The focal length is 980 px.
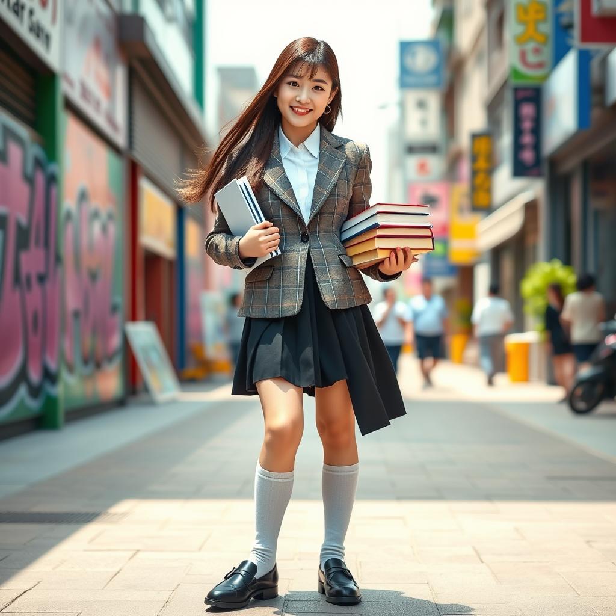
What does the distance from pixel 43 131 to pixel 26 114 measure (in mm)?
312

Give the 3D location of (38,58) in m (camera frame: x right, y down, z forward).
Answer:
(-2.48, -2.29, 8.96)

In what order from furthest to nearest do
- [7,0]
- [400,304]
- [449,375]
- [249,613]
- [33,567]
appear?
[449,375] > [400,304] > [7,0] > [33,567] > [249,613]

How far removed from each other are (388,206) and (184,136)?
16556 mm

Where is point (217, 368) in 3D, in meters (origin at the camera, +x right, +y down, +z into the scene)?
(-1.87, 1.25, 20.12)

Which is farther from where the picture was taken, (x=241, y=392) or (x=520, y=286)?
(x=520, y=286)

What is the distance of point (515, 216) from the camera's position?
19172 mm

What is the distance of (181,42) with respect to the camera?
18938 millimetres

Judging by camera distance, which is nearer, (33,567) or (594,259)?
(33,567)

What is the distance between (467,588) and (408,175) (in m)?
33.2

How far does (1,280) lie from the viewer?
8078 mm

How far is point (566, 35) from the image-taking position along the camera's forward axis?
51.2ft

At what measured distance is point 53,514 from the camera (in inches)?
201

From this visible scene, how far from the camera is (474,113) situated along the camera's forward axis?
28234 mm

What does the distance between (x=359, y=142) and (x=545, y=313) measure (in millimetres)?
9423

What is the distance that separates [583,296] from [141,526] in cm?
814

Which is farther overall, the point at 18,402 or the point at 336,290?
the point at 18,402

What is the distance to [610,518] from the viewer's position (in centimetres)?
496

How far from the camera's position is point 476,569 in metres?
3.88

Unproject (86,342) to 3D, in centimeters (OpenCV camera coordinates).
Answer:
(-252, 39, 1109)

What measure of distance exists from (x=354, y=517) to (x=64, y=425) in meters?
5.66

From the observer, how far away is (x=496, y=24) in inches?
930

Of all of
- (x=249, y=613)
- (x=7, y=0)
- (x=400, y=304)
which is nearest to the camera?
(x=249, y=613)
